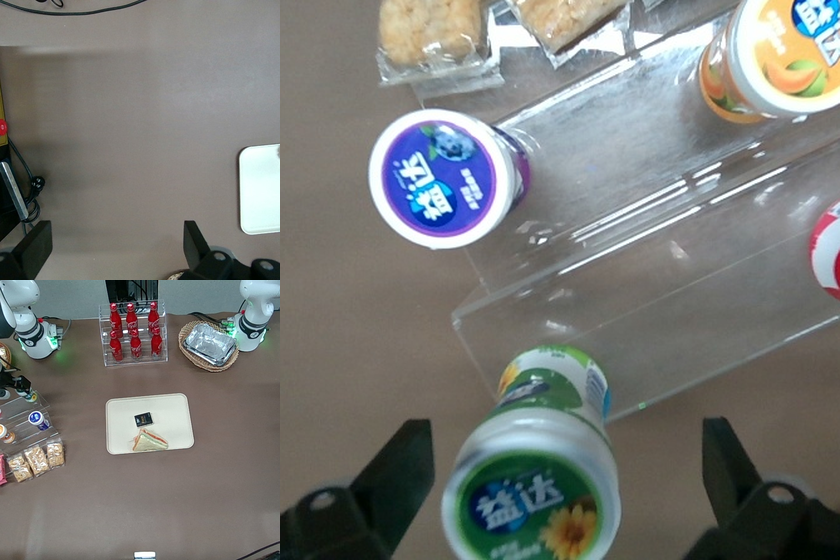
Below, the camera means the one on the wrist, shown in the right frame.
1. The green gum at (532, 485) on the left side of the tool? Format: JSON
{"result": true}
